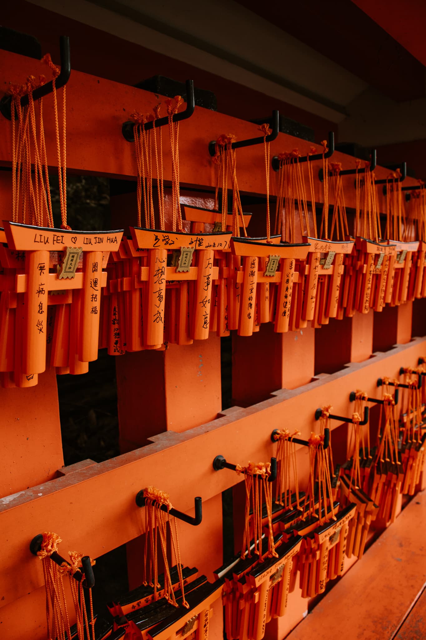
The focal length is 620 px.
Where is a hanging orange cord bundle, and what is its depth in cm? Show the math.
Position in the image: (58, 141)
Edges: (48, 53), (66, 228)
Span in the image = sqrt((66 - 48)^2 + (228 - 53)^2) = 176 px
Physical span: about 16.8 cm
Distance from the camera = focal length * physical span / span in the image = 620 * 16.8 / 176 = 59.2 cm
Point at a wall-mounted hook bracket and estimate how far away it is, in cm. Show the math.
Position in the image: (165, 119)
Edges: (124, 137), (195, 98)
Span in the image = sqrt((195 - 124)^2 + (137 - 98)^2) = 81 px
Physical span: about 8.6 cm
Distance from the camera = focal length * physical span / span in the image = 620 * 8.6 / 81 = 65.8 cm
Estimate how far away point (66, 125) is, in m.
0.639
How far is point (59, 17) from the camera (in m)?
0.799
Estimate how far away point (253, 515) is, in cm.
88.1
